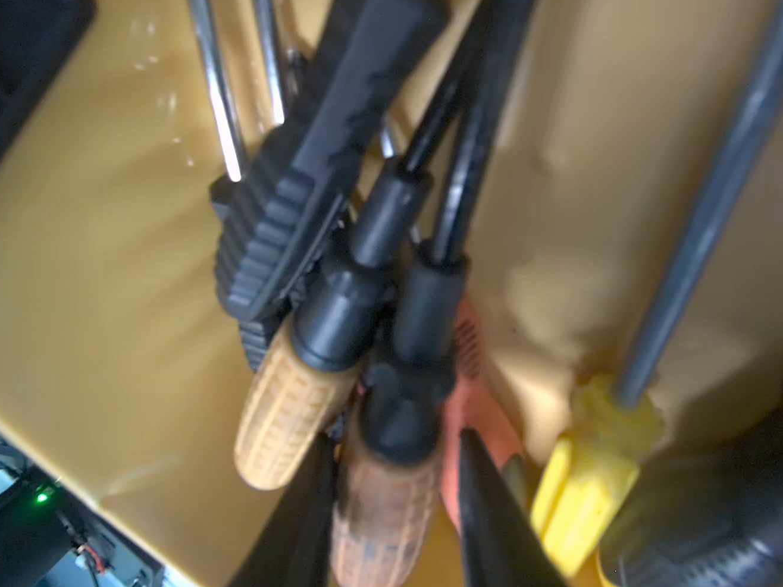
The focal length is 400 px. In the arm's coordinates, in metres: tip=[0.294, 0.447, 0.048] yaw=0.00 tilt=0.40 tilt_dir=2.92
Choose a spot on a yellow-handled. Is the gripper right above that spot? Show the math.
Yellow-handled: pixel (585, 490)
Going straight down, the gripper lands at: (382, 474)
Gap right in the image ≈ 0.044 m
Gap up in the image ≈ 0.000 m
Image right, in the arm's axes = (cos(yaw), sin(yaw)) = (cos(0.00), sin(0.00)) = (1.000, 0.000)
Image up, in the arm's axes = (-sin(yaw), cos(yaw)) = (0.000, 1.000)
Move = gap right * image right + gap up * image up = 0.044 * (1.000, 0.000) + 0.000 * (0.000, 1.000) = (0.044, 0.000) m
Target = tip + move = (0.294, 0.447) + (0.044, 0.000) = (0.338, 0.447) m
Length of the move = sqrt(0.044^2 + 0.000^2) = 0.044 m
Lined up (within 0.02 m)? 0.044 >= 0.02, so no
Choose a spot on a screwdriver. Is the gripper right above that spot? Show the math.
Screwdriver: pixel (387, 515)
Going straight down, the gripper lands at: (382, 474)
Gap right in the image ≈ 0.005 m
Gap up in the image ≈ 0.005 m (as if seen from straight overhead; perspective puts the point's pixel below the landing spot)
Image right, in the arm's axes = (cos(yaw), sin(yaw)) = (cos(0.00), sin(0.00)) = (1.000, 0.000)
Image up, in the arm's axes = (-sin(yaw), cos(yaw)) = (0.000, 1.000)
Move = gap right * image right + gap up * image up = 0.005 * (1.000, 0.000) + 0.005 * (0.000, 1.000) = (0.005, 0.005) m
Target = tip + move = (0.294, 0.447) + (0.005, 0.005) = (0.299, 0.452) m
Length of the move = sqrt(0.005^2 + 0.005^2) = 0.007 m
Lined up (within 0.02 m)? 0.007 < 0.02, so yes
